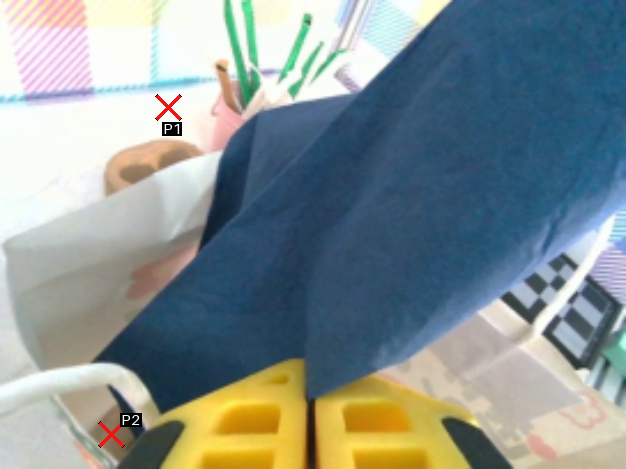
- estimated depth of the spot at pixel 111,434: 0.27 m
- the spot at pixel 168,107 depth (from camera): 0.58 m
